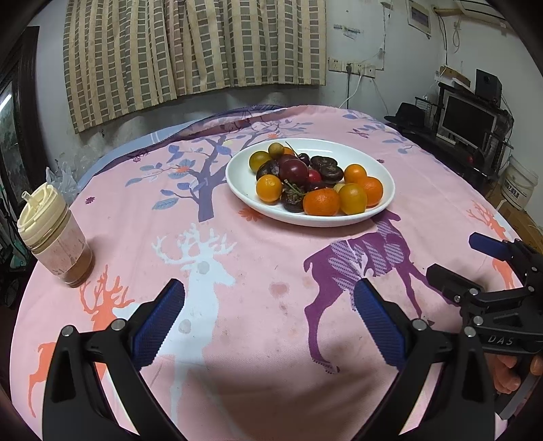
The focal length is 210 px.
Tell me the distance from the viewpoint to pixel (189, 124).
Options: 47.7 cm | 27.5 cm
47.7 cm
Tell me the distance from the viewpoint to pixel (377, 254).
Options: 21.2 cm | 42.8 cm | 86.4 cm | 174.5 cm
21.2 cm
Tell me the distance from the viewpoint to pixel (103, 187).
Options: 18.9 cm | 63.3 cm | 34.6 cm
34.6 cm
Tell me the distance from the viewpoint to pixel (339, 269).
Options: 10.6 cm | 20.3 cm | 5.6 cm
20.3 cm
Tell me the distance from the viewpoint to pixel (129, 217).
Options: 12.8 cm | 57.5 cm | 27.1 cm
27.1 cm
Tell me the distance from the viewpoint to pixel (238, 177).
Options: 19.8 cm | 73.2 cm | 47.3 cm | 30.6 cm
30.6 cm
